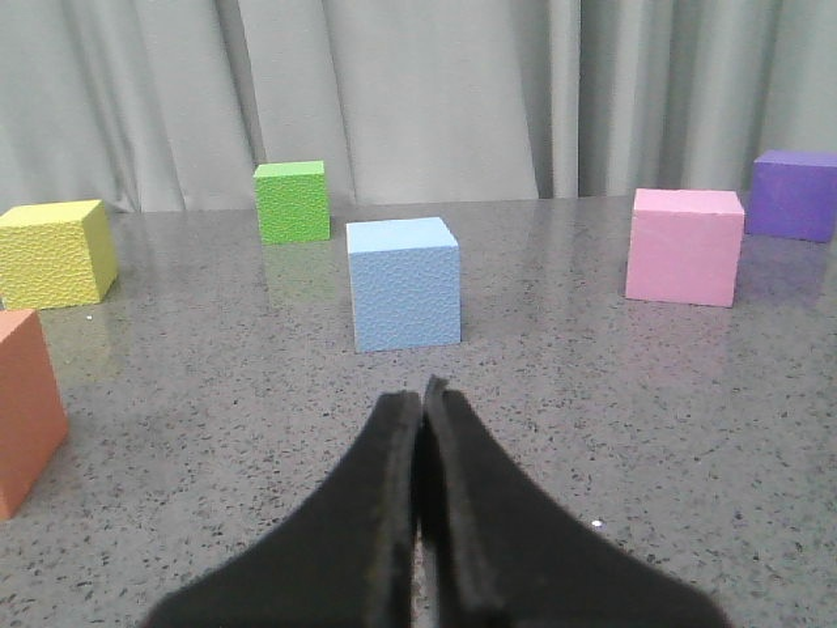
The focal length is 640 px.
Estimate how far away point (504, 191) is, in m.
0.687
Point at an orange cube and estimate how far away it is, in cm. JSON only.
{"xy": [33, 419], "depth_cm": 27.0}
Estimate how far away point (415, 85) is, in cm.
66.2
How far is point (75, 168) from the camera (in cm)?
68.9
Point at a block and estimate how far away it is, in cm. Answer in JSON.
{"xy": [402, 261], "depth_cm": 34.7}
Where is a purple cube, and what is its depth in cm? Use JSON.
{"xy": [794, 183], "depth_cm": 50.7}
